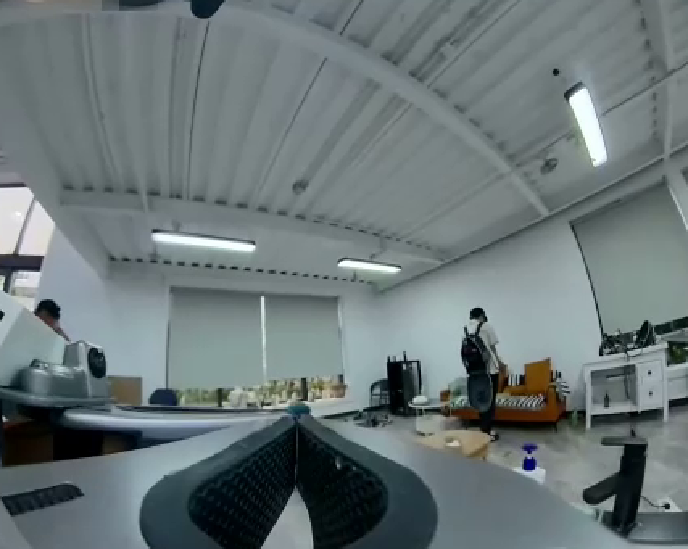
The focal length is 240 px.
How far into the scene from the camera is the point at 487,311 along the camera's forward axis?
12.612 ft

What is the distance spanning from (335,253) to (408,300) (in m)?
2.063

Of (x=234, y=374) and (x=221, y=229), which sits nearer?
(x=221, y=229)

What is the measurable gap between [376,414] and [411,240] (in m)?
3.222

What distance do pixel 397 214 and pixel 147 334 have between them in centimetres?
424.7

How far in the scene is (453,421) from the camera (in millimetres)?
3191

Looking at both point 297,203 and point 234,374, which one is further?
point 234,374

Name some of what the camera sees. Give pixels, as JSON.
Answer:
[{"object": "soap bottle", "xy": [527, 462]}, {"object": "black faucet", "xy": [621, 480]}]

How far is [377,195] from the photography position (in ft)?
9.126

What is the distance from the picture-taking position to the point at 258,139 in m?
1.807

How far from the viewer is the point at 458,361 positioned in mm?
4074

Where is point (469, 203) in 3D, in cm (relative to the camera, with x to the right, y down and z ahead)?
(164.0, -92.5, 307.4)

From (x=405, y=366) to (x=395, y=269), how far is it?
1832 millimetres

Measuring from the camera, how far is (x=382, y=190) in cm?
270.8

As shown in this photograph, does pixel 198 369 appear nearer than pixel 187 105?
No

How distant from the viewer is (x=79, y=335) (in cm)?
234.3

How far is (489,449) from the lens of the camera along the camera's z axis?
84.53 inches

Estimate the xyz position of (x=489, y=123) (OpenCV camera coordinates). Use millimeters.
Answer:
(1319, -1340, 1919)
